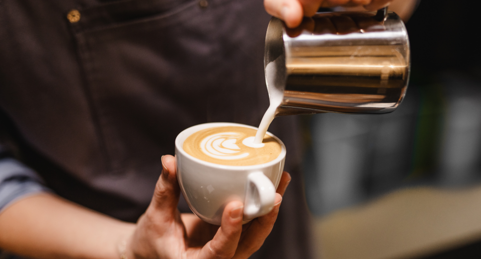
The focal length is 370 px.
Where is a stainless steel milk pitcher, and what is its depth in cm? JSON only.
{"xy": [340, 62], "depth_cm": 28.0}
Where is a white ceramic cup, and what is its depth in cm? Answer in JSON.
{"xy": [226, 181], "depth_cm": 28.7}
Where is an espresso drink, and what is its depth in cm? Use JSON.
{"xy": [231, 146], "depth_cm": 34.0}
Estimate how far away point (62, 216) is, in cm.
40.8
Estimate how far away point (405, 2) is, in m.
0.425
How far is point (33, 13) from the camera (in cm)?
38.7
